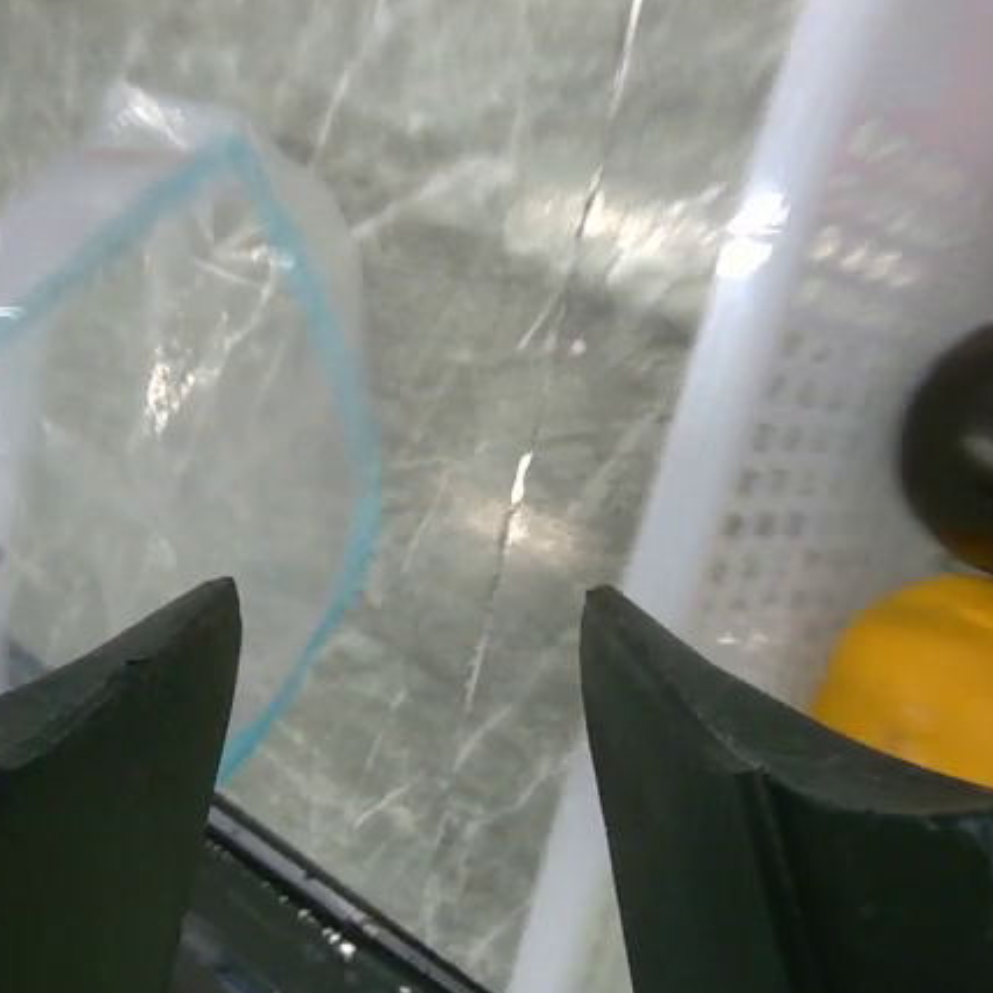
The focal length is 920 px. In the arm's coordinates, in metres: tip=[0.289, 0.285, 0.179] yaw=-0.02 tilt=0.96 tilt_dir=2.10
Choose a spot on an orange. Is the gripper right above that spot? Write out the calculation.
Orange: pixel (963, 677)
Going straight down, the gripper lands at: (757, 505)
Offset right in the image ≈ 0.068 m
Offset up in the image ≈ -0.027 m
Image right, in the arm's axes = (cos(yaw), sin(yaw)) = (cos(-0.02), sin(-0.02)) = (1.000, -0.020)
Image up, in the arm's axes = (-sin(yaw), cos(yaw)) = (0.020, 1.000)
Move = offset right · image right + offset up · image up = 0.068 · (1.000, -0.020) + (-0.027) · (0.020, 1.000) = (0.067, -0.028) m
New position = tip + move = (0.289, 0.285) + (0.067, -0.028) = (0.356, 0.257) m
Length of the move = √(0.067² + (-0.028)²) = 0.073 m
Lined up (within 0.02 m)? 0.073 ≥ 0.02, so no
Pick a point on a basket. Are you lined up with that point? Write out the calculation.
Basket: pixel (947, 61)
Going straight down, the gripper lands at: (757, 505)
Offset right in the image ≈ 0.060 m
Offset up in the image ≈ 0.100 m
Image right, in the arm's axes = (cos(yaw), sin(yaw)) = (cos(-0.02), sin(-0.02)) = (1.000, -0.020)
Image up, in the arm's axes = (-sin(yaw), cos(yaw)) = (0.020, 1.000)
Move = offset right · image right + offset up · image up = 0.060 · (1.000, -0.020) + 0.100 · (0.020, 1.000) = (0.062, 0.099) m
New position = tip + move = (0.289, 0.285) + (0.062, 0.099) = (0.351, 0.384) m
Length of the move = √(0.062² + 0.099²) = 0.117 m
Lined up (within 0.02 m)? 0.117 ≥ 0.02, so no
